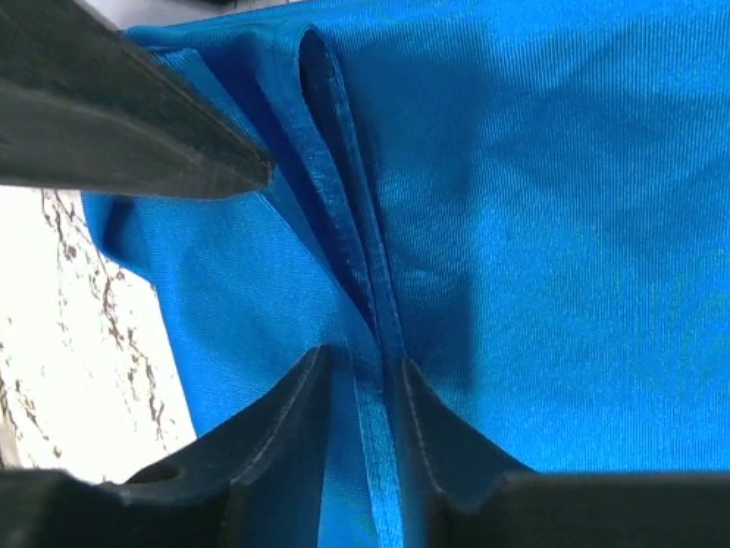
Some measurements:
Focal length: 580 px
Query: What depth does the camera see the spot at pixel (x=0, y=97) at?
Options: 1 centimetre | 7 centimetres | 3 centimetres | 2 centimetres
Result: 7 centimetres
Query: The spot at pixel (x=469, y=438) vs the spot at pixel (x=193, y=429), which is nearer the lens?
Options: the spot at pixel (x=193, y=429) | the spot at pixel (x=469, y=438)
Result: the spot at pixel (x=469, y=438)
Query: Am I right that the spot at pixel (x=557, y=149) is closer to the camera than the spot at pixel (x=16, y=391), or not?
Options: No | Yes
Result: Yes
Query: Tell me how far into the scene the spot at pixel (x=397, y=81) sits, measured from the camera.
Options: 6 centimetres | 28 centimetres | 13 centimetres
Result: 13 centimetres
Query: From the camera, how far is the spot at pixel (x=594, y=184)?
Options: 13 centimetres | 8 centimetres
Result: 13 centimetres
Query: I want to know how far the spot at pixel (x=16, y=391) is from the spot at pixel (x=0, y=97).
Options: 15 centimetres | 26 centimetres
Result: 15 centimetres
